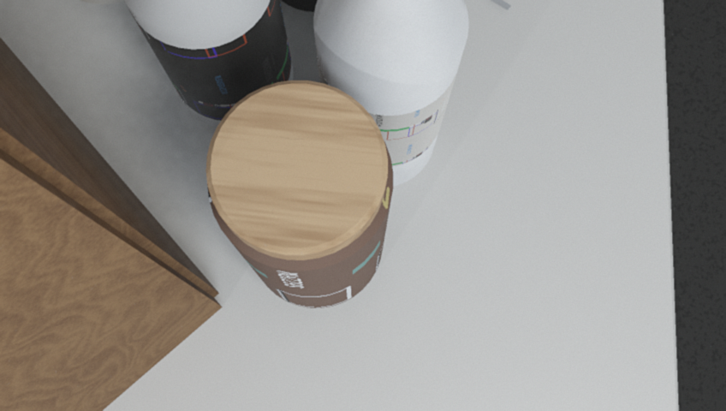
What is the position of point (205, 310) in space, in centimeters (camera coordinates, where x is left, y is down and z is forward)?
(7.8, 5.2, 39.8)

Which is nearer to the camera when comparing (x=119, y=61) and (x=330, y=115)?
(x=330, y=115)

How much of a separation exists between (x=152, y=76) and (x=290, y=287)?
6.93 inches

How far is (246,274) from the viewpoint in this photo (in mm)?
426

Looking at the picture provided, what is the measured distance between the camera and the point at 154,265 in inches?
11.16

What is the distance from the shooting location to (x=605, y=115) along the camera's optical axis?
0.45m

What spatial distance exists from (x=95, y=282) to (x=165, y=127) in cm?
20.4

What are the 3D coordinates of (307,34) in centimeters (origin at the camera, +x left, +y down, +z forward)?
(3.1, -9.7, 45.8)

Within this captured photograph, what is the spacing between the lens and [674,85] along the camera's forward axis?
131.3 centimetres

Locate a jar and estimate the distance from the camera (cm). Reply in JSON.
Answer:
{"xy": [302, 190], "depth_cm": 28.0}

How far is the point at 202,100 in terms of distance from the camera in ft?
1.32

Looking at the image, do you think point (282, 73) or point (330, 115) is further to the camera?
point (282, 73)

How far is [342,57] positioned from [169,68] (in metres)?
0.12

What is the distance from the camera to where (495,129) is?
446 mm

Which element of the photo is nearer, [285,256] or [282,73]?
[285,256]

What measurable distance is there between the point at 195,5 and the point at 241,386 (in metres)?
0.20

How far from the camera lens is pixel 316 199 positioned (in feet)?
0.92

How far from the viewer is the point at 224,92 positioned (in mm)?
389
